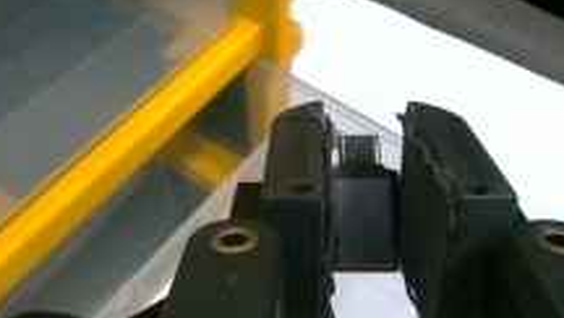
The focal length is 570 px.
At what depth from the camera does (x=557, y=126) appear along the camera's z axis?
43.8 cm

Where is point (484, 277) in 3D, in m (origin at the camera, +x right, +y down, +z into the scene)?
(0.028, 0.016, 0.077)

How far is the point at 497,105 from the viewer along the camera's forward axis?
0.452 m

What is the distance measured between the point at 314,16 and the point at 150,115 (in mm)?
377

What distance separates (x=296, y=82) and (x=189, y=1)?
0.050m

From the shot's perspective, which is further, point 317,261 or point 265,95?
point 265,95

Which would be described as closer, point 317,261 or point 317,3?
point 317,261

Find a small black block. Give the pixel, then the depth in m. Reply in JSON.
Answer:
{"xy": [364, 217], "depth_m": 0.097}

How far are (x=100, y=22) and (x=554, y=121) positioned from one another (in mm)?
400

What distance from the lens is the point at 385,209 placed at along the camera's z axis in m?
0.097

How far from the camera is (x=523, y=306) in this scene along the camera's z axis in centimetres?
6.5

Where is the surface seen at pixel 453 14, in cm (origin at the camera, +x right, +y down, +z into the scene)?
(47.8, -40.4, 154.0)

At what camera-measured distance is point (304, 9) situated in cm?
52.4

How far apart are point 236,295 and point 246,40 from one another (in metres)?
0.134

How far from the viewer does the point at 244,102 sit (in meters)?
0.223

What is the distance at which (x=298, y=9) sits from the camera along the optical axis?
525mm

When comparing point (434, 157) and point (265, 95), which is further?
point (265, 95)

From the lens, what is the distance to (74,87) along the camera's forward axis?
0.142m
